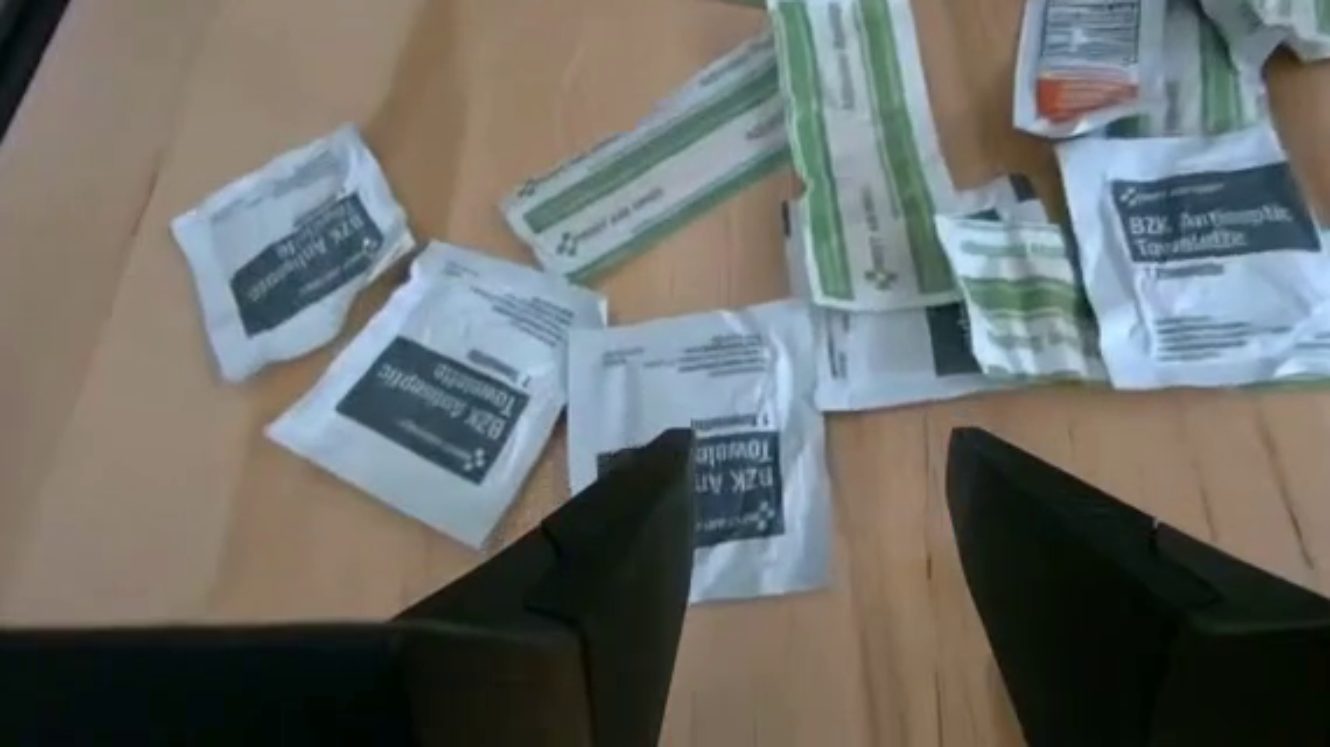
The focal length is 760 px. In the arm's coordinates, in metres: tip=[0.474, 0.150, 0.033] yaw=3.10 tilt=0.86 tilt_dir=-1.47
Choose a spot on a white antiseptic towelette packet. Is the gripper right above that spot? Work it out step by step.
White antiseptic towelette packet: at (708, 372)
Spot straight below the gripper: (847, 515)
Error right in the picture ≈ -0.027 m
Error up in the picture ≈ 0.029 m
Picture right, in the arm's axes = (cos(yaw), sin(yaw)) = (cos(3.10), sin(3.10)) = (-0.999, 0.042)
Picture up, in the arm's axes = (-sin(yaw), cos(yaw)) = (-0.042, -0.999)
Move = error right · picture right + error up · picture up = -0.027 · (-0.999, 0.042) + 0.029 · (-0.042, -0.999) = (0.026, -0.030) m
New position = tip + move = (0.474, 0.150) + (0.026, -0.030) = (0.500, 0.120) m
Length of the move = √(0.026² + (-0.030)²) = 0.040 m
Lined up (within 0.02 m)? 0.040 ≥ 0.02, so no
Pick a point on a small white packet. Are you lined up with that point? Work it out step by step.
Small white packet: at (292, 236)
Spot straight below the gripper: (847, 515)
Error right in the picture ≈ -0.129 m
Error up in the picture ≈ 0.069 m
Picture right, in the arm's axes = (cos(yaw), sin(yaw)) = (cos(3.10), sin(3.10)) = (-0.999, 0.042)
Picture up, in the arm's axes = (-sin(yaw), cos(yaw)) = (-0.042, -0.999)
Move = error right · picture right + error up · picture up = -0.129 · (-0.999, 0.042) + 0.069 · (-0.042, -0.999) = (0.126, -0.074) m
New position = tip + move = (0.474, 0.150) + (0.126, -0.074) = (0.600, 0.076) m
Length of the move = √(0.126² + (-0.074)²) = 0.146 m
Lined up (within 0.02 m)? 0.146 ≥ 0.02, so no
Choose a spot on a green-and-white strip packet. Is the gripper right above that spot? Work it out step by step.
Green-and-white strip packet: at (598, 208)
Spot straight below the gripper: (847, 515)
Error right in the picture ≈ -0.054 m
Error up in the picture ≈ 0.072 m
Picture right, in the arm's axes = (cos(yaw), sin(yaw)) = (cos(3.10), sin(3.10)) = (-0.999, 0.042)
Picture up, in the arm's axes = (-sin(yaw), cos(yaw)) = (-0.042, -0.999)
Move = error right · picture right + error up · picture up = -0.054 · (-0.999, 0.042) + 0.072 · (-0.042, -0.999) = (0.051, -0.074) m
New position = tip + move = (0.474, 0.150) + (0.051, -0.074) = (0.525, 0.076) m
Length of the move = √(0.051² + (-0.074)²) = 0.090 m
Lined up (within 0.02 m)? 0.090 ≥ 0.02, so no
